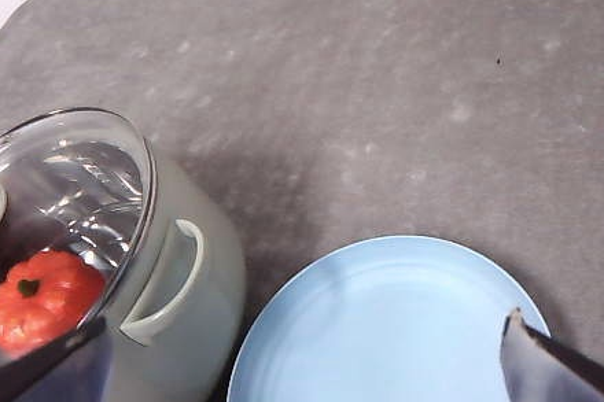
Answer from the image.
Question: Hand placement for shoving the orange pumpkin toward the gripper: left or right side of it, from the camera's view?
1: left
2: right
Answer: 1: left

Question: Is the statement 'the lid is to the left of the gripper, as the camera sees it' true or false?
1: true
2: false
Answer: 1: true

